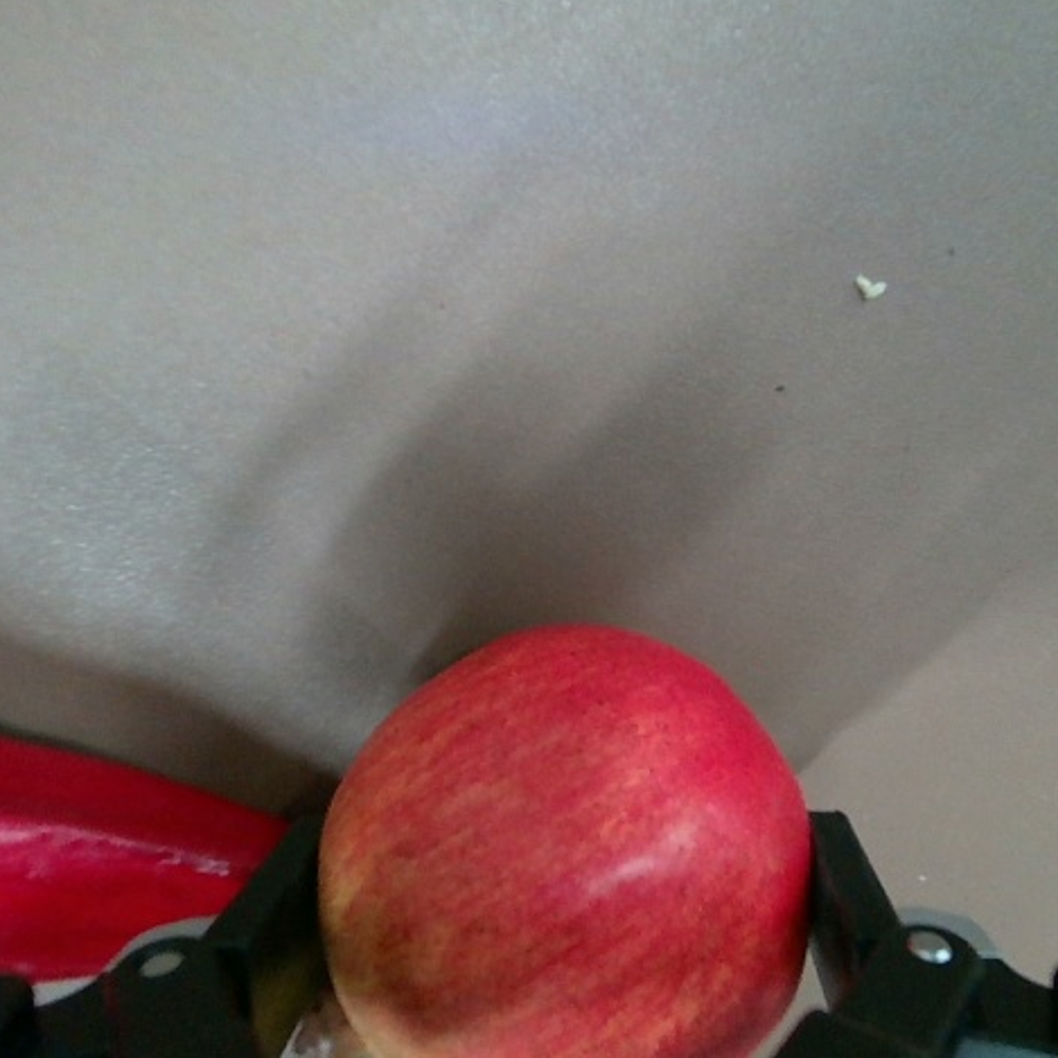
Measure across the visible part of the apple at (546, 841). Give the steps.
Real size ≈ 7.4 cm
Opposite edges: (321, 841), (808, 841)
Size in the image = 808 - 321 = 487 px
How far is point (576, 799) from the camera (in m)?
0.119
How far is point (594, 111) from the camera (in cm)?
13.9
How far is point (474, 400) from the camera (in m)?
0.151
